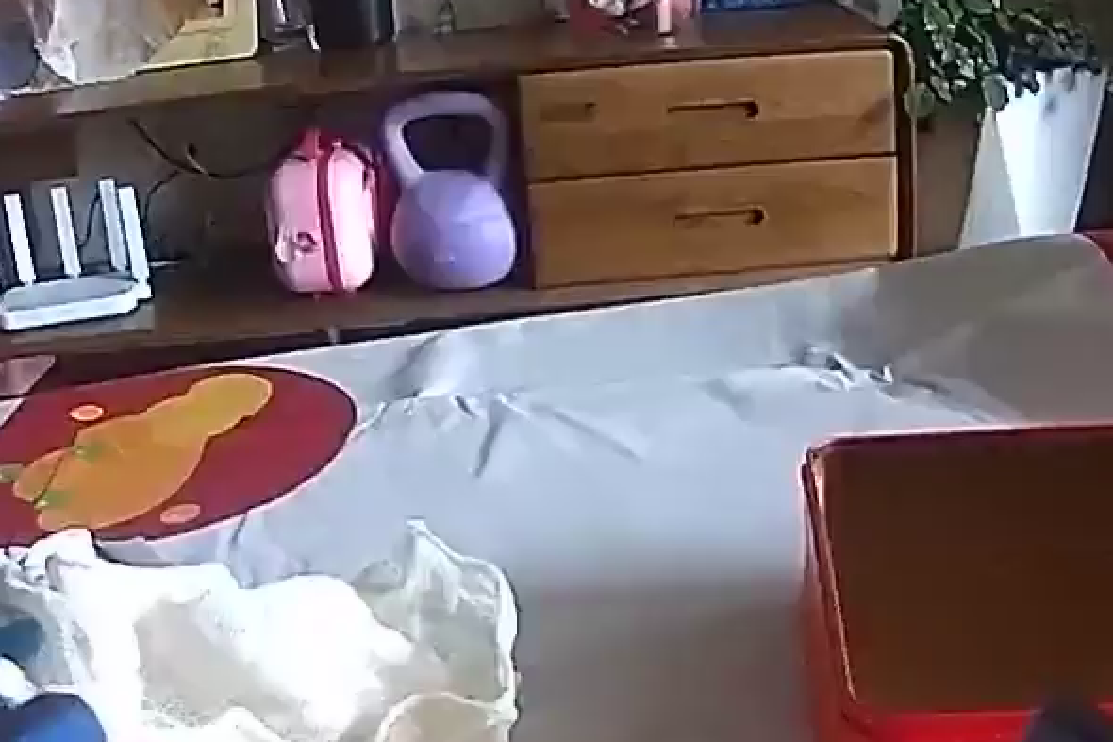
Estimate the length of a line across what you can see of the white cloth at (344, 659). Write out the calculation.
Real size ≈ 15.1 cm
Endpoints: (31, 659), (514, 659)
Size in the image = 514 - 31 = 483 px
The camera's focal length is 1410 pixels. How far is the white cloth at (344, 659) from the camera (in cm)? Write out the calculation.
Depth = focal length × real size / size in the image = 1410 × 15.1 / 483 = 44.1 cm
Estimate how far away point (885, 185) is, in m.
1.845
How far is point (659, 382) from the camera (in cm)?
71.8
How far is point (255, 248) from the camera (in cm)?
210.6
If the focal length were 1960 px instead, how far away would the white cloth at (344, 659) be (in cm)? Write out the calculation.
Depth = focal length × real size / size in the image = 1960 × 15.1 / 483 = 61.3 cm
